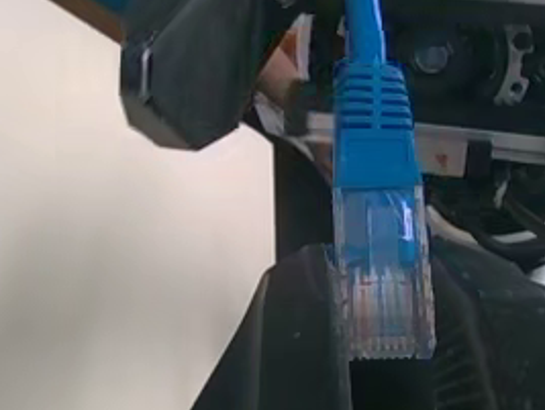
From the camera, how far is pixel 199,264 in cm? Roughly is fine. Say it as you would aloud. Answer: Forty-three centimetres
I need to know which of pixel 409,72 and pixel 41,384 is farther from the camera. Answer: Pixel 41,384
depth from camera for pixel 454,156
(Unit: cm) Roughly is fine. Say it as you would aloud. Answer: Sixteen centimetres
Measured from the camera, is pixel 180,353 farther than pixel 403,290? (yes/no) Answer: Yes
